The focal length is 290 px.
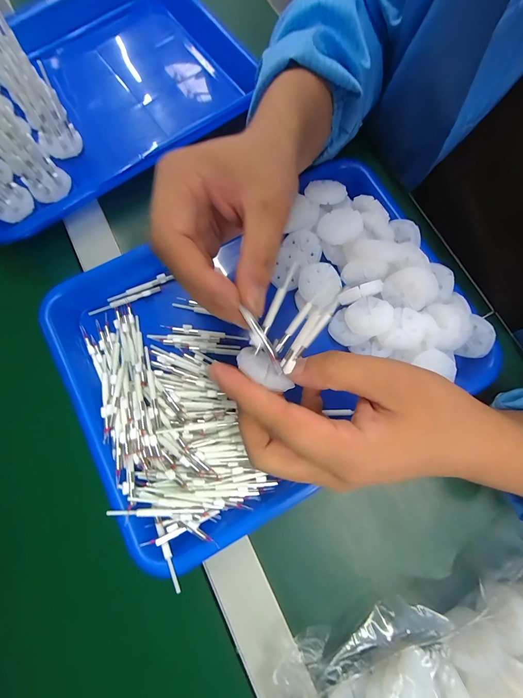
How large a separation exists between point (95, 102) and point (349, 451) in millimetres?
444

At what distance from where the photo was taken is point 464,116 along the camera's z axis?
0.213m

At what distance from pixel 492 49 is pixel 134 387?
1.094ft

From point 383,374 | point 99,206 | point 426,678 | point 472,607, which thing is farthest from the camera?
point 99,206

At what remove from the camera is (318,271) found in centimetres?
26.3

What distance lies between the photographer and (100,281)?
0.860 ft

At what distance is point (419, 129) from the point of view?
0.267 metres

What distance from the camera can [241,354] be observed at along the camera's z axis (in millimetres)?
180

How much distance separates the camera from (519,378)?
261 mm

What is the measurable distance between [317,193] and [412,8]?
0.140 meters

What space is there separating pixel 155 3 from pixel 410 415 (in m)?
0.554

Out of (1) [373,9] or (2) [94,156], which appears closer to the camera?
(1) [373,9]

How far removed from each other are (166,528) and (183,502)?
2.3 centimetres

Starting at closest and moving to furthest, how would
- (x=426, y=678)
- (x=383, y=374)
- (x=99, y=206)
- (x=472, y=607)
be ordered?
(x=383, y=374) < (x=426, y=678) < (x=472, y=607) < (x=99, y=206)

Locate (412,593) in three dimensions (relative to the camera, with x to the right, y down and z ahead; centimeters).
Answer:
(11.7, 18.9, 22.6)

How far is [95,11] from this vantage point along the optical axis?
1.142 ft

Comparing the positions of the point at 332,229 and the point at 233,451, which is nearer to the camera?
the point at 233,451

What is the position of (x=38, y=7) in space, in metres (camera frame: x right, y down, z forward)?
(-0.246, -0.377, 0.322)

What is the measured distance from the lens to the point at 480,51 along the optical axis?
0.205m

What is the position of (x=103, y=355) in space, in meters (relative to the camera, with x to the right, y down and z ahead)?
(-0.139, 0.006, 0.257)

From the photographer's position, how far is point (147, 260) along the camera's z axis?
26.6cm

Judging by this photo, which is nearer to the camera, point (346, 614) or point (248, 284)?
point (248, 284)

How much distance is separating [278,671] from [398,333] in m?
0.260
